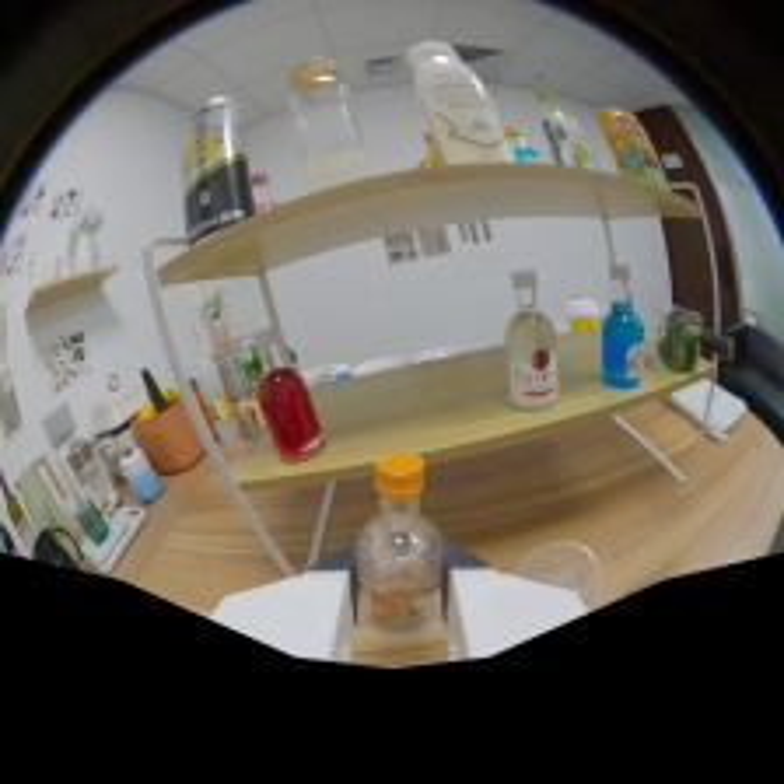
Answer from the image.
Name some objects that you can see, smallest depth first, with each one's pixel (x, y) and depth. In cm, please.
- clear glass cup: [568, 565], 17.5 cm
- blue liquid bottle: [621, 330], 18.1 cm
- clear glass liquor bottle: [533, 372], 19.3 cm
- red liquid bottle: [285, 400], 20.2 cm
- wooden two-tier shelf: [449, 407], 24.6 cm
- brown pot: [173, 442], 54.8 cm
- white bottle: [204, 372], 62.0 cm

